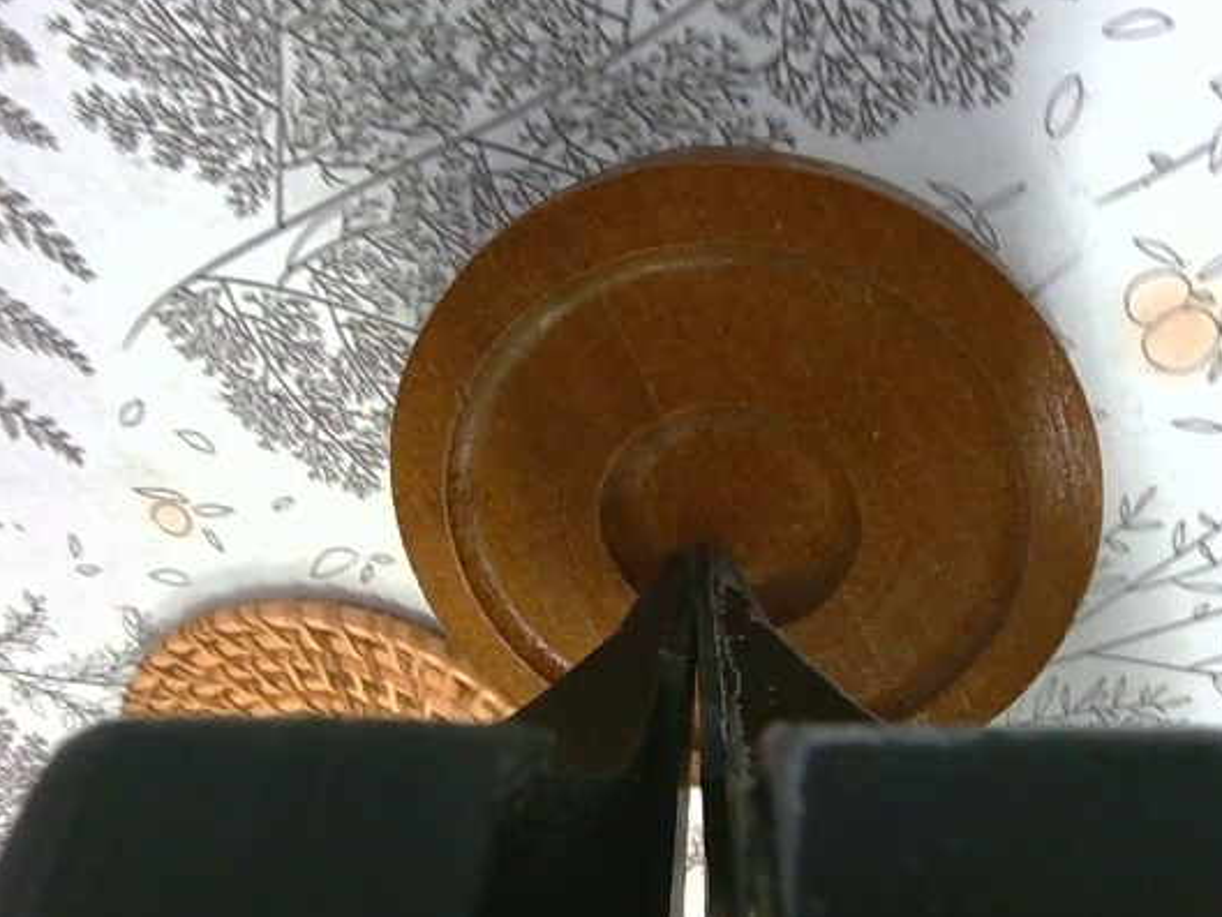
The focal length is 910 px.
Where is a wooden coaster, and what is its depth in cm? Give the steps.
Pixel: (744, 352)
Edge pixels: (396, 415), (1098, 448)
Size in pixels = sqrt((1098 - 396)^2 + (448 - 415)^2) = 703 px
Physical size ≈ 10.6 cm
Depth = focal length * physical size / size in pixels = 910 * 10.6 / 703 = 13.7 cm
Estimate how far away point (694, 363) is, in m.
0.13
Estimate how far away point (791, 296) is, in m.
0.13
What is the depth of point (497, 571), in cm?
15.2
